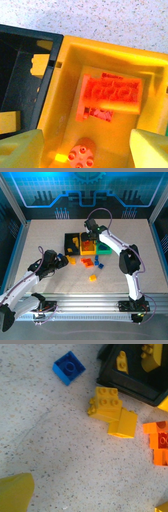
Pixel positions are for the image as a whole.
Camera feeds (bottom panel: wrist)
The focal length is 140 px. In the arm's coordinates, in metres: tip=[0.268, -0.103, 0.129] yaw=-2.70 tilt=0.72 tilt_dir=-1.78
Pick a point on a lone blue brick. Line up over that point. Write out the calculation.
Lone blue brick: pixel (68, 368)
Where the gripper would land: (63, 459)
Gap right in the picture ≈ 0.001 m
Gap up in the picture ≈ 0.129 m
Picture right, in the arm's axes = (cos(yaw), sin(yaw)) = (cos(-2.70), sin(-2.70)) = (-0.904, -0.427)
Picture up, in the arm's axes = (-sin(yaw), cos(yaw)) = (0.427, -0.904)
Move = gap right × picture right + gap up × picture up = 0.001 × (-0.904, -0.427) + 0.129 × (0.427, -0.904) = (0.054, -0.117) m
New position = tip + move = (0.268, -0.103) + (0.054, -0.117) = (0.322, -0.220) m
Distance to move = √(0.054² + (-0.117)²) = 0.129 m
Lined up to begin with (within 0.02 m)? 0.129 ≥ 0.02, so no
